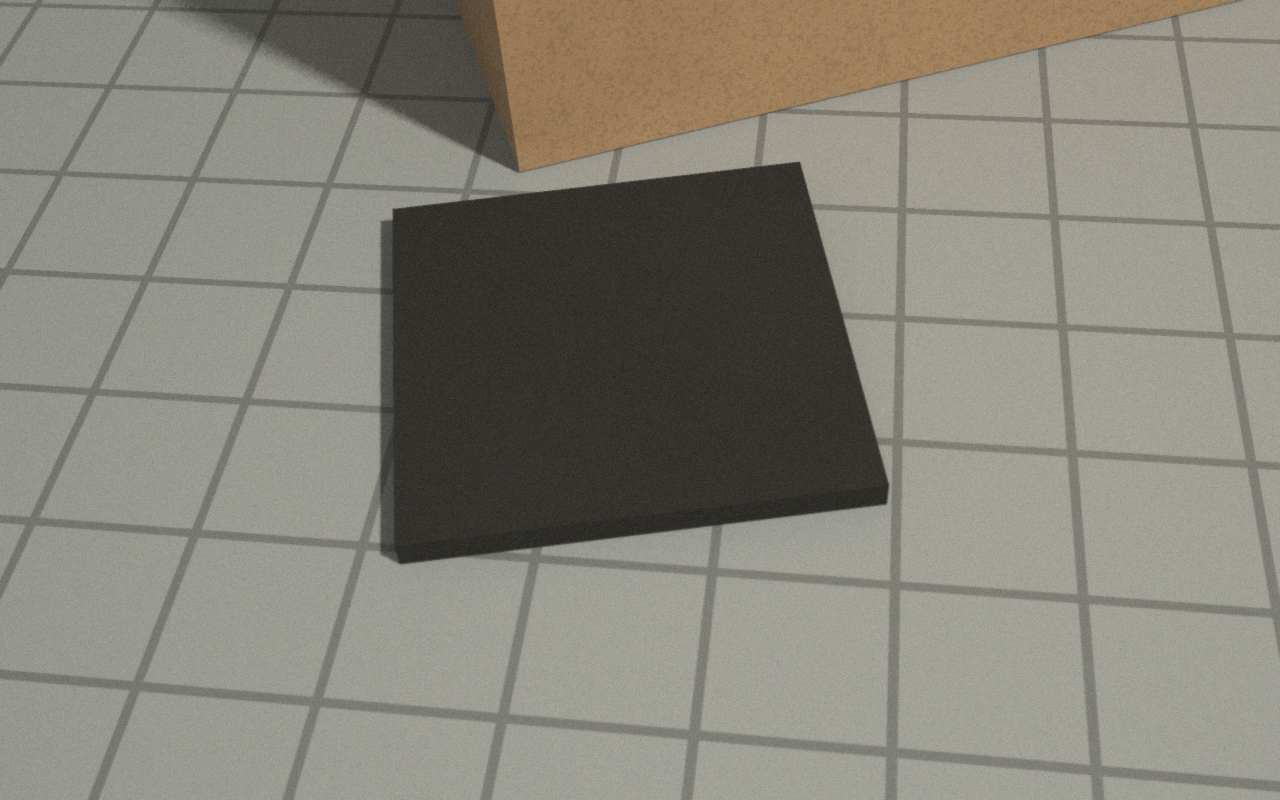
Euclidean distance the surface at x=705, y=70 to the surface at x=1100, y=357 = 12.7 cm
the surface at x=94, y=362 observed depth = 36.6 cm
the tile seen at x=620, y=365 camera distance = 34.6 cm
the surface at x=1100, y=357 distance from viewpoint = 34.9 cm
